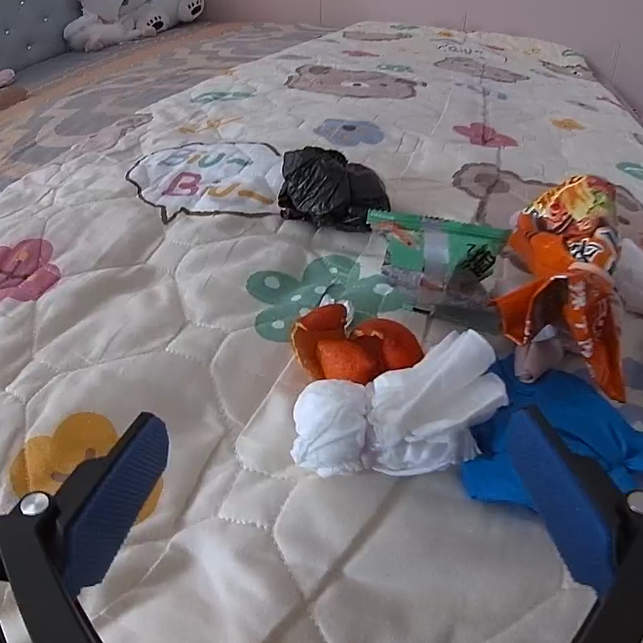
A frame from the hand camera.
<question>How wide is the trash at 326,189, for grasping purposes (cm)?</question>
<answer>Somewhere near 7.3cm.</answer>
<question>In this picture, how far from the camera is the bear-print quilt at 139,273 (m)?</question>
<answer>I'd estimate 0.258m.</answer>
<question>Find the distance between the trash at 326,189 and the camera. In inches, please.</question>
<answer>I'd say 11.1in.</answer>
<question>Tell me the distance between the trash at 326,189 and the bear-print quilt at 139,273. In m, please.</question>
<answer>I get 0.139m.</answer>
